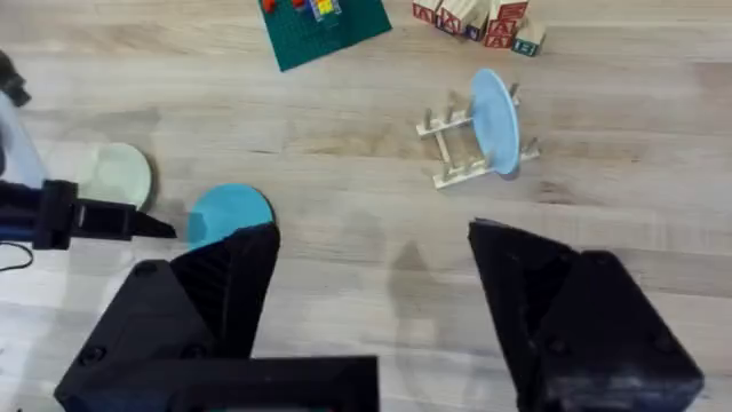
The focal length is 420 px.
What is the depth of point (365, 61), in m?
0.557
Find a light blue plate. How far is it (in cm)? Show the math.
Pixel: (494, 110)
Edge pixels: (486, 68), (504, 174)
Size in the image = sqrt((504 - 486)^2 + (174 - 68)^2) = 108 px
True size ≈ 11.1 cm
Distance from the camera = focal length * true size / size in the image = 420 * 11.1 / 108 = 43.2 cm
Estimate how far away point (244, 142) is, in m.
0.561
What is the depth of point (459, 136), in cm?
52.0
